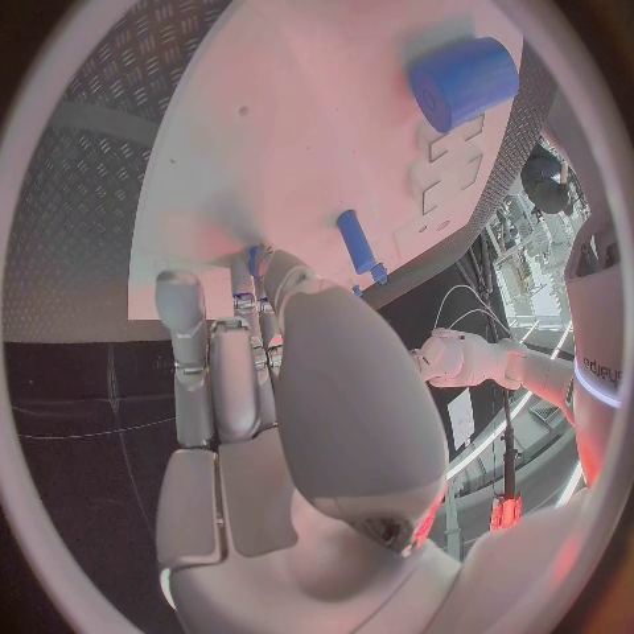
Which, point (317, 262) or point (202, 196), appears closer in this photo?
point (202, 196)

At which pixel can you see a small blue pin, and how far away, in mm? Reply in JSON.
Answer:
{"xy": [358, 246], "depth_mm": 122}

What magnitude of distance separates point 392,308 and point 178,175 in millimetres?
882

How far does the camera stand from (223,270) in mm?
145

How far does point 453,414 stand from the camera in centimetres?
86.8

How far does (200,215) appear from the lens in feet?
0.29

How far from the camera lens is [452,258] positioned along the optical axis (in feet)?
1.56

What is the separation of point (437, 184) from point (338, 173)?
0.09 m

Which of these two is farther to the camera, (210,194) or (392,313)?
(392,313)

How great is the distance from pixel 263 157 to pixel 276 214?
0.133 ft

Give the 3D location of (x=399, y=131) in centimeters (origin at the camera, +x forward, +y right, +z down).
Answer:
(8.3, 5.7, -9.5)

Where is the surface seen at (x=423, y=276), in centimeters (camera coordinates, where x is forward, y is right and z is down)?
(53.6, 38.4, -10.8)

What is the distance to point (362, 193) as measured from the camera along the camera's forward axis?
12.7 centimetres

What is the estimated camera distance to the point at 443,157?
93 millimetres

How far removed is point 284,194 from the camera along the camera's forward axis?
10.5 cm

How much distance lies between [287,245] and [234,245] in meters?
0.05

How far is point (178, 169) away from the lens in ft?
0.20

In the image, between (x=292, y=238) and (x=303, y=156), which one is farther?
(x=292, y=238)
